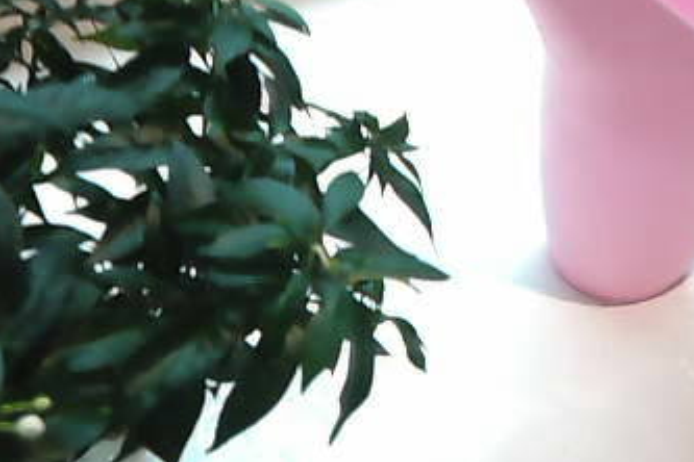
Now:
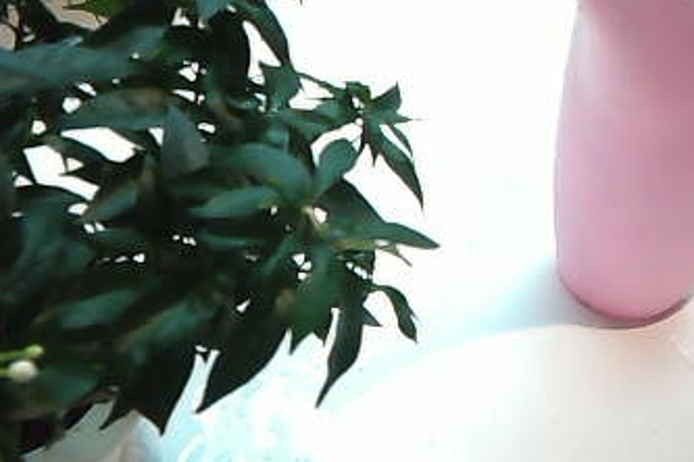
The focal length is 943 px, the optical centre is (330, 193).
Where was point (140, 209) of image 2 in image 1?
[147, 247]
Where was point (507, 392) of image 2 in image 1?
[515, 419]
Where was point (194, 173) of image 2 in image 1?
[201, 210]
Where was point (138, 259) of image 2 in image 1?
[146, 294]
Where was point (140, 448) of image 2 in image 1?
out of view
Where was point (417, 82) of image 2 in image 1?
[424, 105]
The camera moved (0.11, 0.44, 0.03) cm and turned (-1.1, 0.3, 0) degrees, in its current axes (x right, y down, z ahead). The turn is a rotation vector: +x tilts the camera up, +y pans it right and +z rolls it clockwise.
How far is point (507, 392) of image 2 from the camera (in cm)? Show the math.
Match in image 1: (515, 419)
Lens distortion: small
With the camera's turn undone = (515, 419) rotated by (1.1, -0.3, 0) degrees = (509, 400)
Disparity in y = 400 - 392 = 8 px, too small to triangulate
Depth by eye ~ 49.4 cm
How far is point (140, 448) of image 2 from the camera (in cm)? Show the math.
Match in image 1: out of view, so can't triangulate
Depth by eye ~ 41.1 cm
